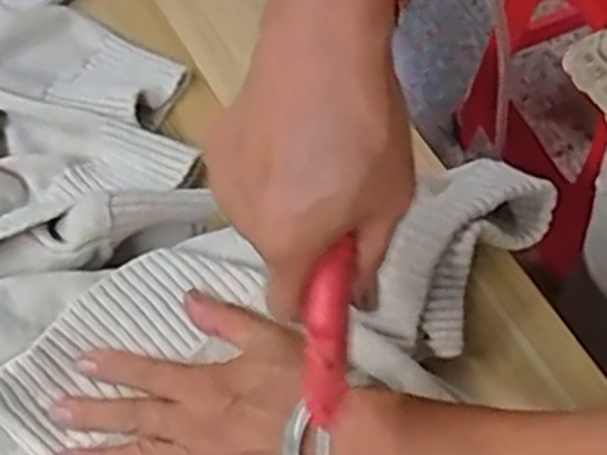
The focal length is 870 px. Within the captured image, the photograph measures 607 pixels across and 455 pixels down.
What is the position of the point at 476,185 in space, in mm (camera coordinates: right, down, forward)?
(107, -26, 531)

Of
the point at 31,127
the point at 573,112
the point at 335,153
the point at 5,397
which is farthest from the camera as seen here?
the point at 573,112

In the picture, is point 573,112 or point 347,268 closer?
point 347,268

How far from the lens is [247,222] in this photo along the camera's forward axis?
0.345 meters

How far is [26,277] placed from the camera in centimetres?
50.0

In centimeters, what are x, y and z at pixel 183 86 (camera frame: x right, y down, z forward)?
(-8.6, -10.1, 63.4)

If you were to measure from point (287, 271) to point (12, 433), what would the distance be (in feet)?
0.704

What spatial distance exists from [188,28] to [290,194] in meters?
0.401

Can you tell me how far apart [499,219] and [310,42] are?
0.771 ft

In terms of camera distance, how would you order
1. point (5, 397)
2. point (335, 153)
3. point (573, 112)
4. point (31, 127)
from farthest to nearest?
point (573, 112)
point (31, 127)
point (5, 397)
point (335, 153)

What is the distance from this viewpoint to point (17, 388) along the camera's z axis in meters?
0.478

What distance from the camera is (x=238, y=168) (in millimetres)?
345

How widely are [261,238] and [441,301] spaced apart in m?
0.193

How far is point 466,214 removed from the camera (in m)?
0.503

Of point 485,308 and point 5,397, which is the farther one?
point 485,308

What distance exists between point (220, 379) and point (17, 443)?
0.121 metres

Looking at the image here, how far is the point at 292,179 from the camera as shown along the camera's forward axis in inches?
12.97

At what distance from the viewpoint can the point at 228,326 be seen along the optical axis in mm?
471

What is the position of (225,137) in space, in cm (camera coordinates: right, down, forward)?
(-3.1, -3.6, 35.2)

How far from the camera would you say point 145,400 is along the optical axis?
0.462 metres

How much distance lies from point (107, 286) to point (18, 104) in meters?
0.187

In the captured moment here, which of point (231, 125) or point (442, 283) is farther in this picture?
point (442, 283)

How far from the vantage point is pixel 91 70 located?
0.637m
